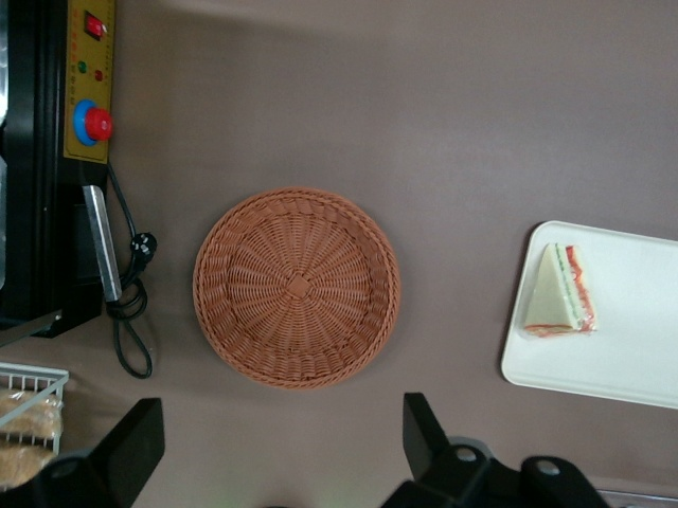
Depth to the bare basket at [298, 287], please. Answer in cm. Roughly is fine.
62 centimetres.
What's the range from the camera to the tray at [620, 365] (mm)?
658 millimetres.
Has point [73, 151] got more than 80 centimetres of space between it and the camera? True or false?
False.
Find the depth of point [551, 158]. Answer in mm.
615 millimetres.
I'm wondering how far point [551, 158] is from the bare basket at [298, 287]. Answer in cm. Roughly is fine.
43 centimetres.
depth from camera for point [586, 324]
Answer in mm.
550 millimetres.
